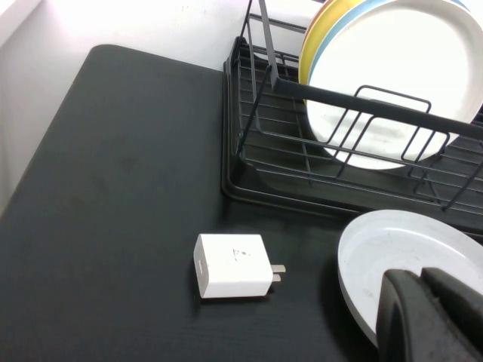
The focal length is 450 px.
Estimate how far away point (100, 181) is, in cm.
44.1
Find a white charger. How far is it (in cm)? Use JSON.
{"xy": [232, 265], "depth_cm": 36.4}
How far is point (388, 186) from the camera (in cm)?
52.0
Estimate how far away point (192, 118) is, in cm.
56.9
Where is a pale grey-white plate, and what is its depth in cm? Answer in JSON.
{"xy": [411, 260], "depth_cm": 46.2}
